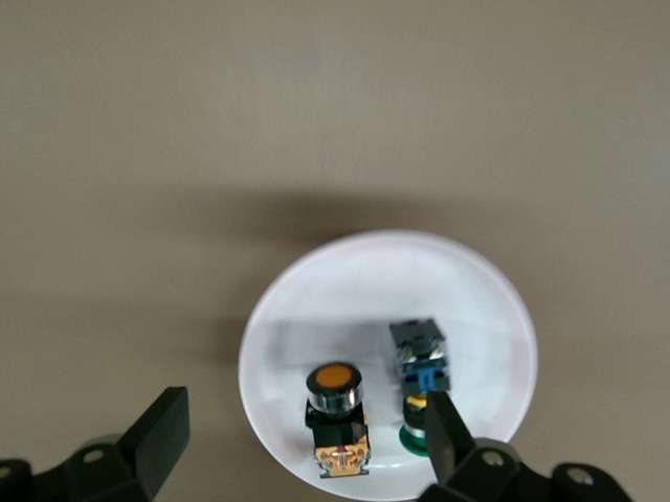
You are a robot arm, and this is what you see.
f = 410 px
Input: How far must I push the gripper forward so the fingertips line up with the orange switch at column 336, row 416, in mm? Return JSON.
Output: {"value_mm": 70}
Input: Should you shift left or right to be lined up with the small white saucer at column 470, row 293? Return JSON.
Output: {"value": "right"}
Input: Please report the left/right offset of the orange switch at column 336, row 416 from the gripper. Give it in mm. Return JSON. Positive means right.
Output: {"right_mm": 11}
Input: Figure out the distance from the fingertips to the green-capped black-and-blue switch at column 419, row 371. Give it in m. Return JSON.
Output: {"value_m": 0.099}
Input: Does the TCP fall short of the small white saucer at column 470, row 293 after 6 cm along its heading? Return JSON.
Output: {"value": true}
